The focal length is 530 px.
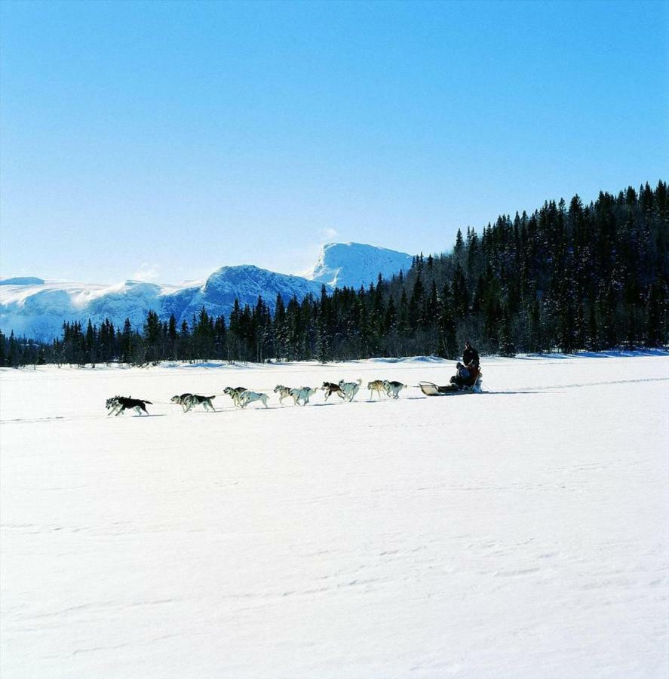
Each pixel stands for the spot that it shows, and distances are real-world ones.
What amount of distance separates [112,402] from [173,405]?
3283mm

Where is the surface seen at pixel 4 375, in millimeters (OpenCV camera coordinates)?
(-35926, 3905, 57594)

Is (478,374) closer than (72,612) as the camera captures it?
No

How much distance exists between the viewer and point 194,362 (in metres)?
73.8

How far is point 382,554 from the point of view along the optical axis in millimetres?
5215

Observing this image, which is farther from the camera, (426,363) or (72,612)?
(426,363)

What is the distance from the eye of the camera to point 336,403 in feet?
70.7

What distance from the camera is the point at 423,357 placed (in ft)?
233

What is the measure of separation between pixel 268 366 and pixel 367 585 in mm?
69832

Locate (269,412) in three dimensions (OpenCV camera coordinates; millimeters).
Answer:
(-2261, 2538, 18422)

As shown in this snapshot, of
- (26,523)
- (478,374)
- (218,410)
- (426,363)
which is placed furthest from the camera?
(426,363)

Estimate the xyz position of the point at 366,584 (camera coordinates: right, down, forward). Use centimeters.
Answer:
(28, 213, 459)

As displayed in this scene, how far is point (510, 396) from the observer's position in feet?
72.4

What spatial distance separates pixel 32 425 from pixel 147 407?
17.1 feet

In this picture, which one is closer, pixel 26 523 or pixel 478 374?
pixel 26 523

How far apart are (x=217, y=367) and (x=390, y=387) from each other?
48769 mm

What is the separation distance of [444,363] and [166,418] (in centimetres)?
5563

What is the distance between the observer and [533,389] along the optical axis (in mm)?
25484

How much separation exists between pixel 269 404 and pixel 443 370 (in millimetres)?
31546

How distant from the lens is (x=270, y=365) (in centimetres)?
7569

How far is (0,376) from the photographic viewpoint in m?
55.7

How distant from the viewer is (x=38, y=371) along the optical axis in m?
78.2

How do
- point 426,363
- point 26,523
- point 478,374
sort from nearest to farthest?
1. point 26,523
2. point 478,374
3. point 426,363
